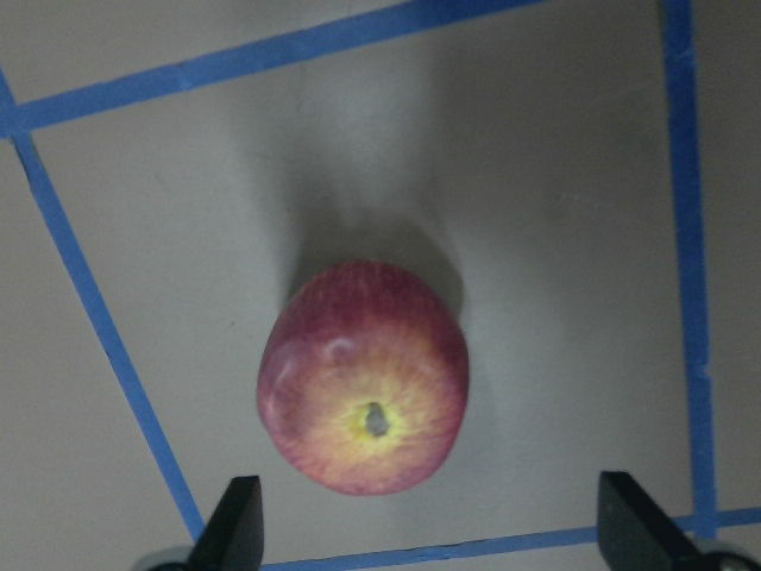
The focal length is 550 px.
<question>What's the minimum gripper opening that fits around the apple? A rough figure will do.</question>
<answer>Around 7 cm.</answer>
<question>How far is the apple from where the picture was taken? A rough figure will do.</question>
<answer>Around 17 cm.</answer>
